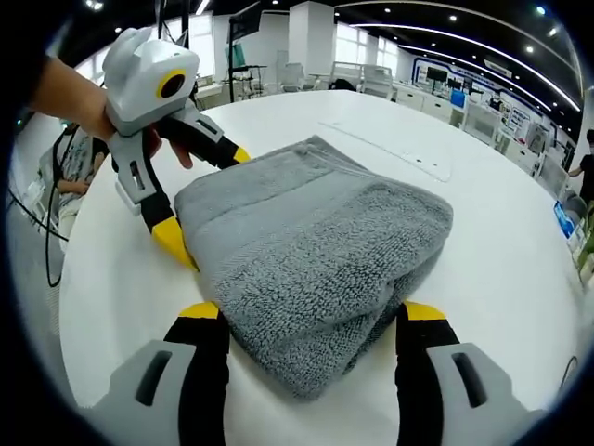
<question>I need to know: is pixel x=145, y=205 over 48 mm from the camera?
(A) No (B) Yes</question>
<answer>(B) Yes</answer>
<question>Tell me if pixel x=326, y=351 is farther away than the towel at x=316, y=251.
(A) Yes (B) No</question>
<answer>(B) No</answer>
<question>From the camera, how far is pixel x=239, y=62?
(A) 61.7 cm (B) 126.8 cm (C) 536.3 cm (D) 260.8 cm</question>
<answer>(B) 126.8 cm</answer>
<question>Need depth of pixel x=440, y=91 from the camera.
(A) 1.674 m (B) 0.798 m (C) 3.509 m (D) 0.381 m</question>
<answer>(C) 3.509 m</answer>
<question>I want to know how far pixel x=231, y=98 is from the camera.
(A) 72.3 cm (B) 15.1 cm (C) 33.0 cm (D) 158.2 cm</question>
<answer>(D) 158.2 cm</answer>
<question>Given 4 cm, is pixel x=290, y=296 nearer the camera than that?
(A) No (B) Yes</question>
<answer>(A) No</answer>
